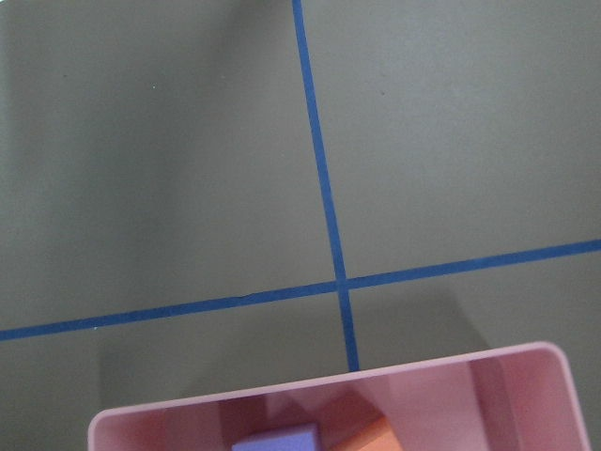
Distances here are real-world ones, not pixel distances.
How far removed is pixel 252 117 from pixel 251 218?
0.11 m

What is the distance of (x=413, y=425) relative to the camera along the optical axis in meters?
0.37

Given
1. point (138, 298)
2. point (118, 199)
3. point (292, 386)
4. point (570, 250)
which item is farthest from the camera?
point (118, 199)

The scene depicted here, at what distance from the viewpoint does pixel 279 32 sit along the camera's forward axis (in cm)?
48.5

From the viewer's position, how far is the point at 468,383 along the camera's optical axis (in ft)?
1.22

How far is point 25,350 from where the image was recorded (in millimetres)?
428

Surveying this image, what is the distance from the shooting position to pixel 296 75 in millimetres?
469

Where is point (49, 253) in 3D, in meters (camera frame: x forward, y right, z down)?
(0.452, -0.263, 0.031)

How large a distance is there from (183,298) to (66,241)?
0.14 metres

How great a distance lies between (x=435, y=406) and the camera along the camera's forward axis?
37.0 cm

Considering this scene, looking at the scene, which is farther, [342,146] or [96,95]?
[96,95]

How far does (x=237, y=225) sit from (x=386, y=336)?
179 millimetres

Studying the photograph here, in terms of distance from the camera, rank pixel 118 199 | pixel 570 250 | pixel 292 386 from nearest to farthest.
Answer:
pixel 292 386, pixel 570 250, pixel 118 199

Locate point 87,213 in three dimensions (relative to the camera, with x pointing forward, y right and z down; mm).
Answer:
(458, -225, -11)

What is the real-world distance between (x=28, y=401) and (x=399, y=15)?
547mm

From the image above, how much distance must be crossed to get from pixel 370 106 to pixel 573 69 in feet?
0.67

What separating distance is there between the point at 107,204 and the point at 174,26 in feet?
0.73

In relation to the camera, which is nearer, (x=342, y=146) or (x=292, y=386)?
(x=292, y=386)

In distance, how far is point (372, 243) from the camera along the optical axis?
41.4 centimetres

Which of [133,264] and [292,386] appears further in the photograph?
[133,264]

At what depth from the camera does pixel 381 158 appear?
43.4cm

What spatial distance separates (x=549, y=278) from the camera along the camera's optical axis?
388 millimetres

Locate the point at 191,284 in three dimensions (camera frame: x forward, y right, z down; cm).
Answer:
(42.5, -10.8, 5.9)
